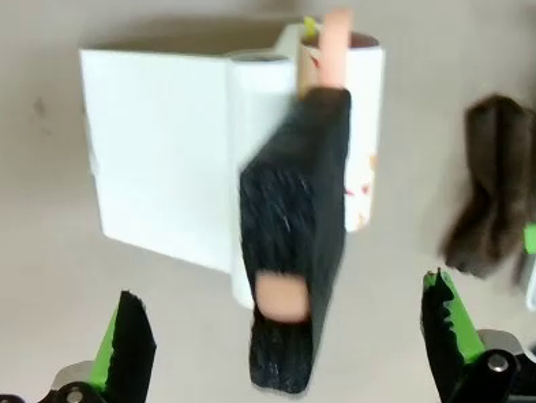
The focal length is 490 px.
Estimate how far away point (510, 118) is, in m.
0.368
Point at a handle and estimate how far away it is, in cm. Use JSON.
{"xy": [296, 227], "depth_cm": 12.7}
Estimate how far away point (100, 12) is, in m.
0.223
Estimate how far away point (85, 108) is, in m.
0.237
